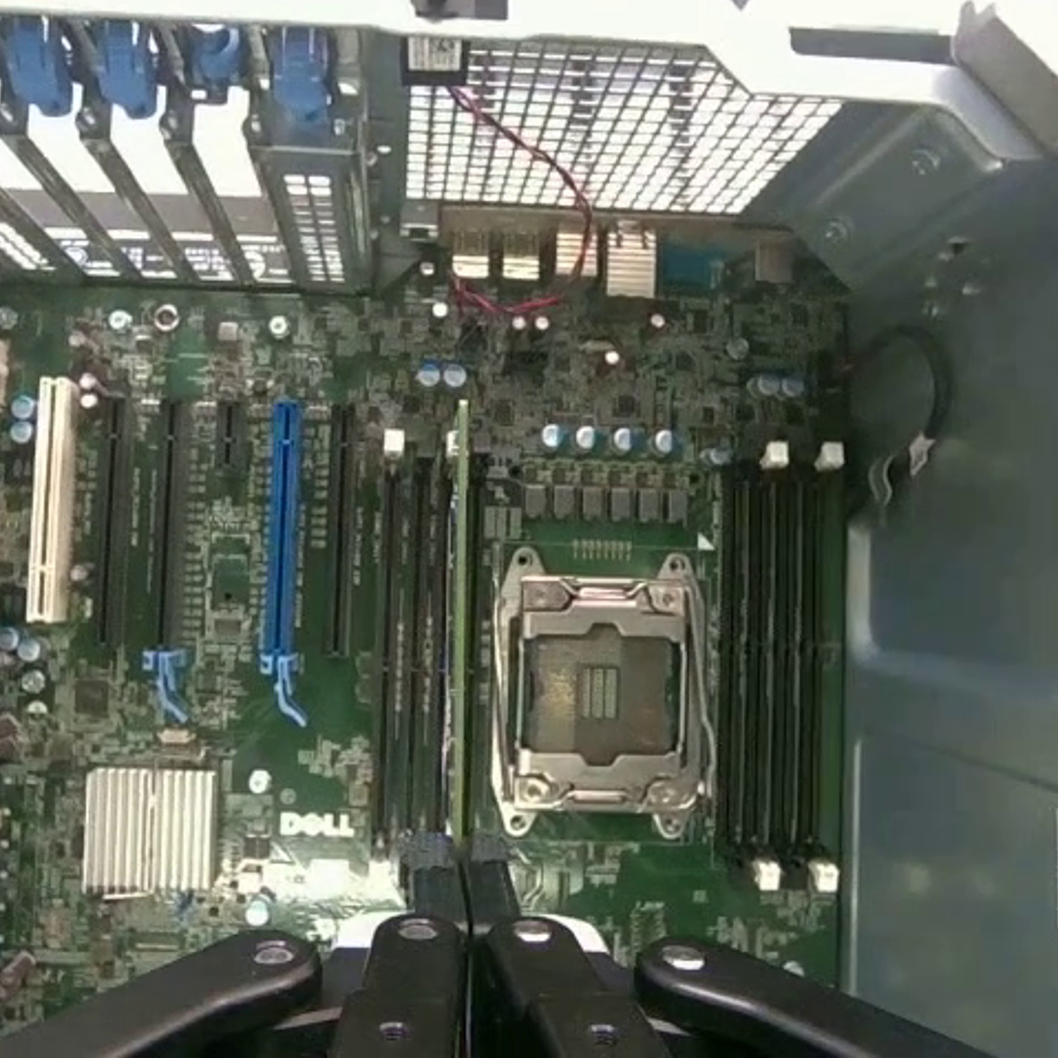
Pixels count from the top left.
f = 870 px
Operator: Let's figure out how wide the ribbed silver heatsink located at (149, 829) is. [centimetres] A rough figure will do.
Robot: About 4 centimetres, judging by the image.
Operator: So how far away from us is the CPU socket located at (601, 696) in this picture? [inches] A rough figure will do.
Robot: Looks like 12 inches.
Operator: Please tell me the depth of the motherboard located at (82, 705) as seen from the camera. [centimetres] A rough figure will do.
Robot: Maybe 31 centimetres.
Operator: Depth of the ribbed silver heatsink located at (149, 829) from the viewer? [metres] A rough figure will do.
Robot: Roughly 0.30 metres.
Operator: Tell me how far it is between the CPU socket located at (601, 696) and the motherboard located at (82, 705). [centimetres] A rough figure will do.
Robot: Around 19 centimetres.
